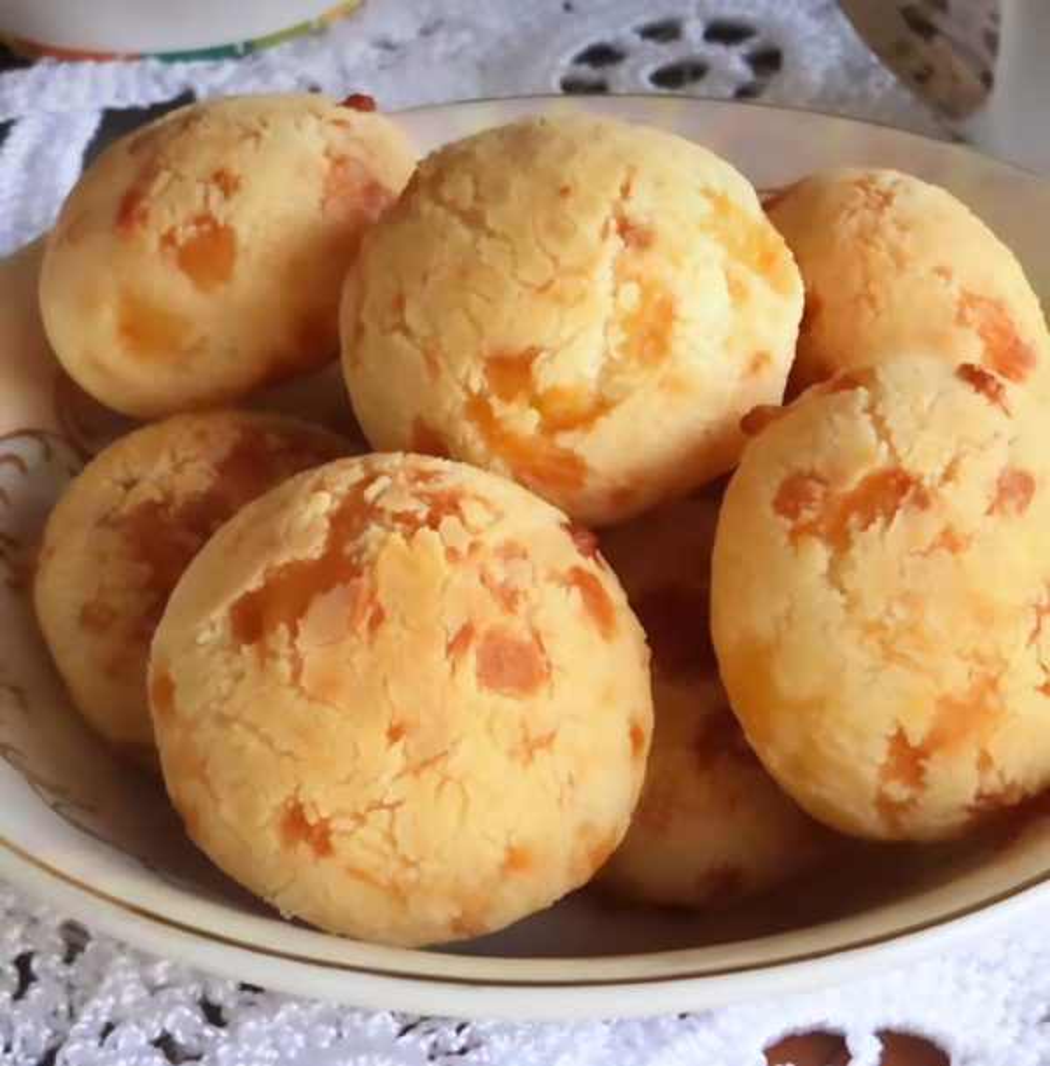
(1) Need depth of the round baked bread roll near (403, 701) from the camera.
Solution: 29.0 centimetres
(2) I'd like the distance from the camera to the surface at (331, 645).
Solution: 29.2 centimetres
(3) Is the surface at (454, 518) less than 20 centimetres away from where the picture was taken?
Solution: No
